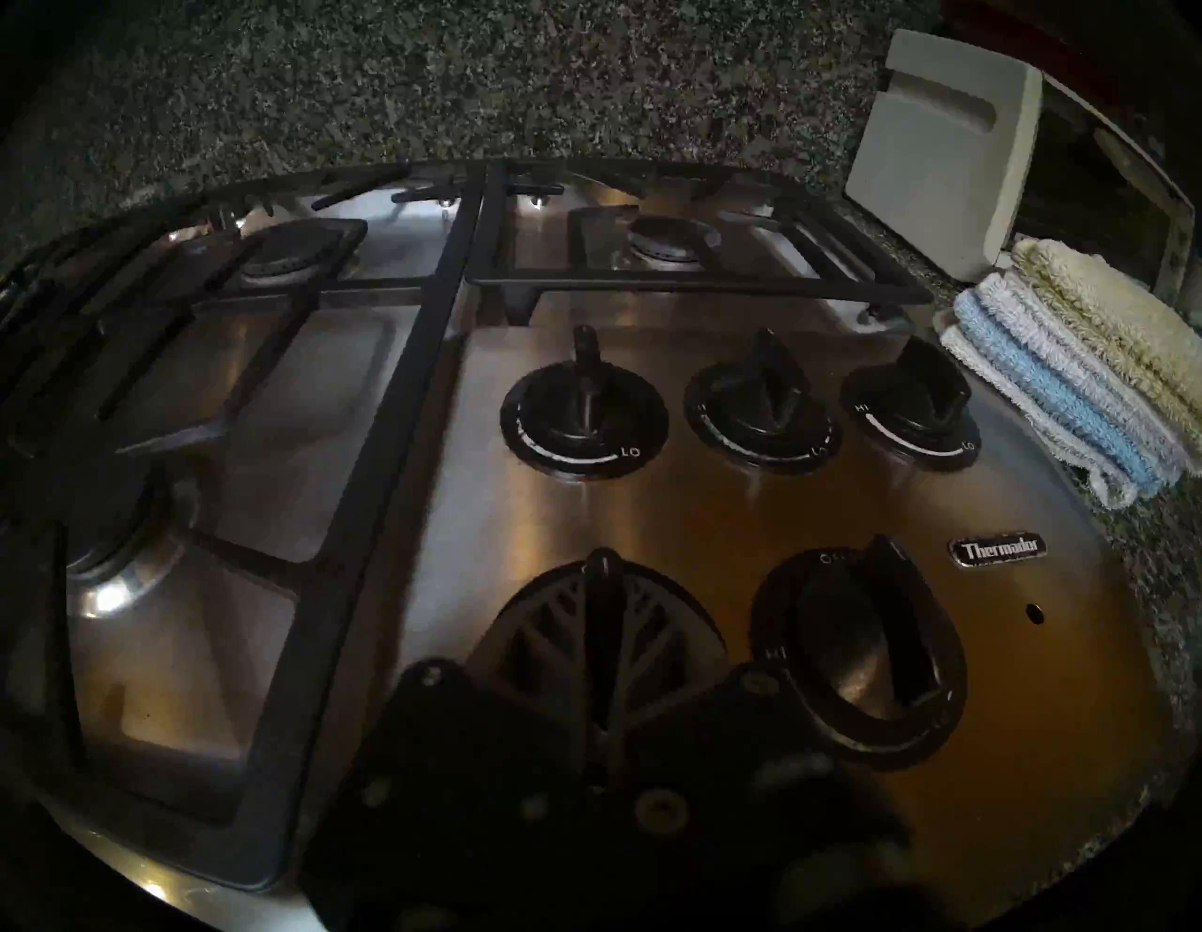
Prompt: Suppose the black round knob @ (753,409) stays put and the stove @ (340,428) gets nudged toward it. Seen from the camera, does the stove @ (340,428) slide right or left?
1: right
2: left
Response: 1: right

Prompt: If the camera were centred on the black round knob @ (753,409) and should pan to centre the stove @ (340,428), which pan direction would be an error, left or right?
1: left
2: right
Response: 2: right

